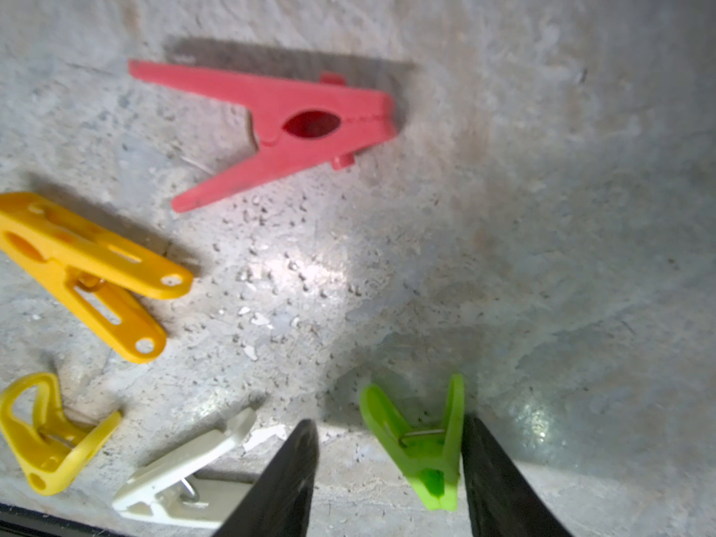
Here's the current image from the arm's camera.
Question: Depth to the green clothespin near (419, 446), please. (in centimetres) Roughly is fine.
Answer: 9 centimeters

Question: What is the distance between the camera and the white clothespin near (187, 469), in centimetres? Roughly is fine.
Answer: 10 centimeters

Question: What would it take, sideways and vertically, for the arm to point at the white clothespin near (187, 469), in centimetres? Roughly is fine.
Answer: 7 centimeters to the left, 2 centimeters down

